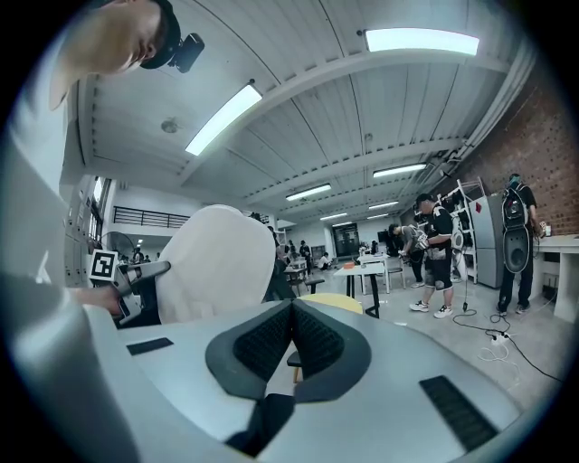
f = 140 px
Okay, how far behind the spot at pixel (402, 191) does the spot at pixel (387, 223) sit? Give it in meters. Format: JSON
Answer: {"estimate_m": 0.96}
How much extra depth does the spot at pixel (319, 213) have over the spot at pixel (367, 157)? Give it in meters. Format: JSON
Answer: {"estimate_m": 2.83}
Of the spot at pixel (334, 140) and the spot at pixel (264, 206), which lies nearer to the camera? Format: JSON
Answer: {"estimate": "spot at pixel (334, 140)"}
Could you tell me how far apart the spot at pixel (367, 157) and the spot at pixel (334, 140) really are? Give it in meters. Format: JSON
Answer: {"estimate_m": 0.93}
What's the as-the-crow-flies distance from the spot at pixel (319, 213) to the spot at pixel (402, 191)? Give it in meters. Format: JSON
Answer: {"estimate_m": 3.34}
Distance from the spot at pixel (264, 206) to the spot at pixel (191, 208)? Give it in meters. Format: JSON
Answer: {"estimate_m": 4.44}
